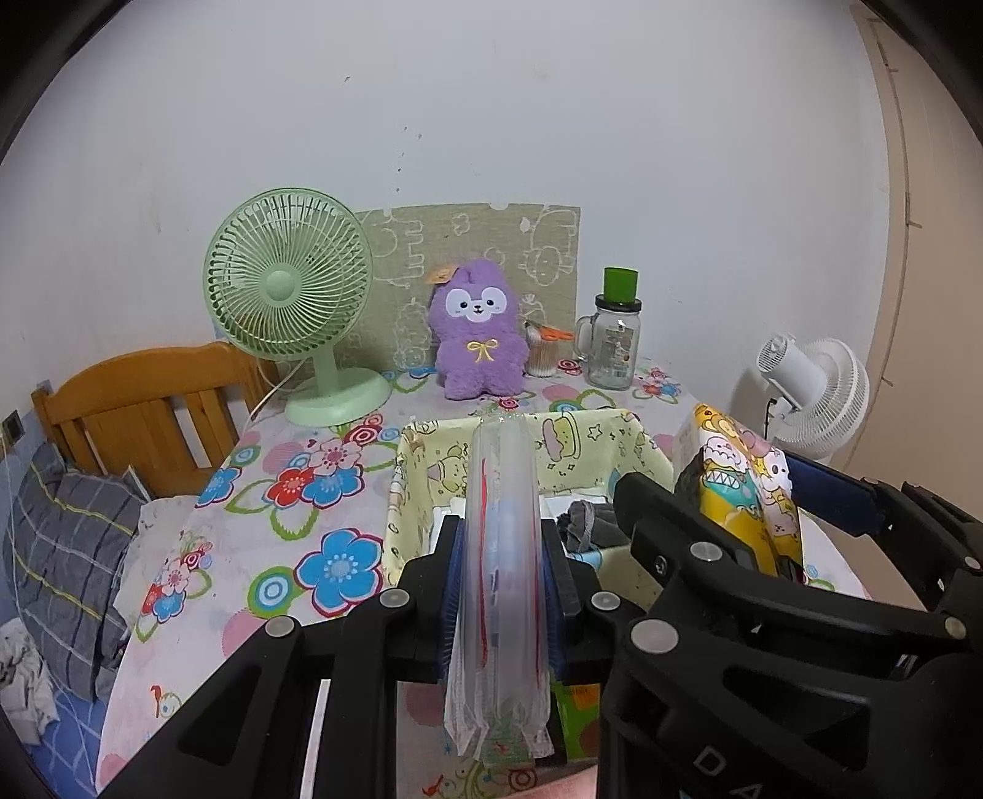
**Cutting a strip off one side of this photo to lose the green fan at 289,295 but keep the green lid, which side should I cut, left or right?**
left

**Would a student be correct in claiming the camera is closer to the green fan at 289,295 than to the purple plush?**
yes

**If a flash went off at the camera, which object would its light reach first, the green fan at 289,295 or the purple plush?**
the green fan

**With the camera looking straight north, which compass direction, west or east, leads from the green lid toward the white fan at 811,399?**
east

